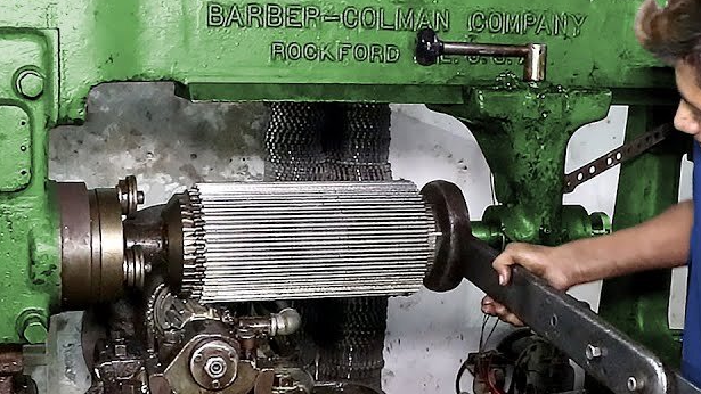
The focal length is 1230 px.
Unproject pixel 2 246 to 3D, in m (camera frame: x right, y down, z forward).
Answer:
(-0.44, 0.06, 1.58)

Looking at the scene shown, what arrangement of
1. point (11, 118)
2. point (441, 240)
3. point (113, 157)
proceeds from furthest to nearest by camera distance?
point (113, 157)
point (441, 240)
point (11, 118)

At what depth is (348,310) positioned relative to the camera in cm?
272

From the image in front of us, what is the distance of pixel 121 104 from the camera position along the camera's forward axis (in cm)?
269

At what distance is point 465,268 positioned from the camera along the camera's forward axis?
184 cm

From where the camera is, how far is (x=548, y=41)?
72.1 inches

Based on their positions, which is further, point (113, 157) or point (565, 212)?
point (113, 157)

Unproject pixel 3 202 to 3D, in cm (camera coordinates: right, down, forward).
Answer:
(-44, 1, 157)

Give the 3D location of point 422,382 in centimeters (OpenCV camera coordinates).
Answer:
(18, 47, 308)

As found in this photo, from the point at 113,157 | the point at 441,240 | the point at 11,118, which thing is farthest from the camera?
the point at 113,157

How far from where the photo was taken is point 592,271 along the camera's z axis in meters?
1.65

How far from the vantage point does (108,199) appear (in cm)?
169

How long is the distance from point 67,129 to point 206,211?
1.03 metres

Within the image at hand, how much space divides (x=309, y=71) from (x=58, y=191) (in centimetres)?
38

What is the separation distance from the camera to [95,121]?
8.84ft

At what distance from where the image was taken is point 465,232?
183cm

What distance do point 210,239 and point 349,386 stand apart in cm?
54

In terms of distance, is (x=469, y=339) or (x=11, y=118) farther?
(x=469, y=339)

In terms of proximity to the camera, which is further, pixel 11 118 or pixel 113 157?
pixel 113 157

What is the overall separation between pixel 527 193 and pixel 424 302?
119cm

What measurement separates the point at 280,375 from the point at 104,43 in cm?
53

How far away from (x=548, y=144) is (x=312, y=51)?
15.5 inches

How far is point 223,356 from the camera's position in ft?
5.46
